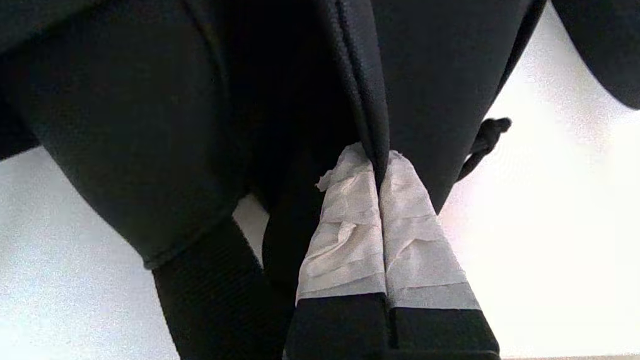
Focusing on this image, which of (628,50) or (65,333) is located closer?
(65,333)

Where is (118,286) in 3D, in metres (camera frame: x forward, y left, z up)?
(0.139, 0.067, -0.036)

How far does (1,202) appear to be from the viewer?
13.5 centimetres

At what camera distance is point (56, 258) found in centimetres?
13.6

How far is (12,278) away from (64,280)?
0.014 meters

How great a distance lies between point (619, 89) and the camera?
266mm

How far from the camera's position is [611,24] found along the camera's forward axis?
10.03 inches

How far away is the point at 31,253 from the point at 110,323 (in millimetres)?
34

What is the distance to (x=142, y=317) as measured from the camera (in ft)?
0.455

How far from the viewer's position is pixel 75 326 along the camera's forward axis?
13.2 centimetres

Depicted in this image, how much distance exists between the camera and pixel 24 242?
13.4cm

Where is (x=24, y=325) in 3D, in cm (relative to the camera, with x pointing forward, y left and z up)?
(12.8, 9.1, -4.5)

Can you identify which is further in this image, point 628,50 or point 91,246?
point 628,50

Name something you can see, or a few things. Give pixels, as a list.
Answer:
- wide webbing strap [212,302]

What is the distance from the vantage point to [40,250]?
13.5 cm
